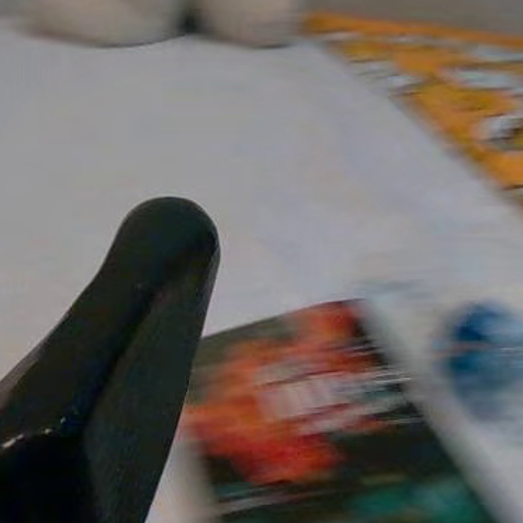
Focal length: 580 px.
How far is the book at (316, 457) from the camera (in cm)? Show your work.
Physical size: about 12.3 cm
Edges: (213, 494), (423, 419)
Size in the image = sqrt((423 - 213)^2 + (494 - 419)^2) = 223 px
Depth = focal length * physical size / size in the image = 580 * 12.3 / 223 = 32.0 cm
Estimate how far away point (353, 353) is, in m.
0.372
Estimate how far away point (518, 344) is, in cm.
35.3
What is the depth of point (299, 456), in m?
0.307
